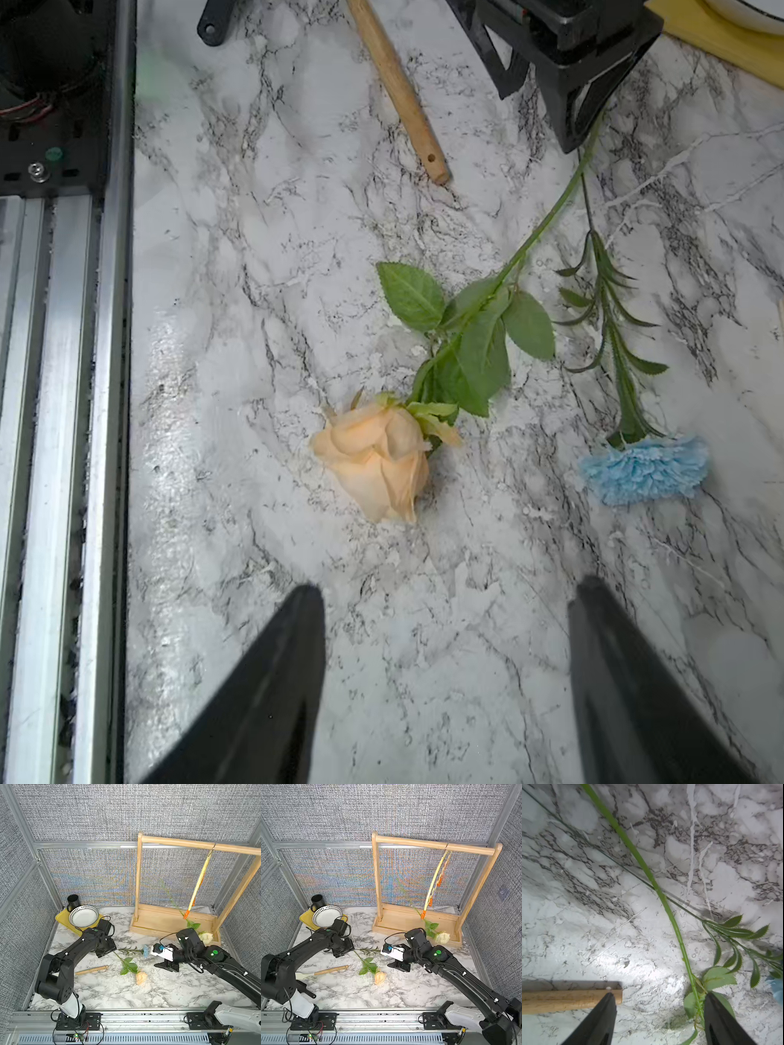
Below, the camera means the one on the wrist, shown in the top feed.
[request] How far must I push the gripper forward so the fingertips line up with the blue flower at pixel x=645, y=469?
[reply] Approx. 15.9 cm.
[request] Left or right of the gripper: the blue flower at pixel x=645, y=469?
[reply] Right, I think.
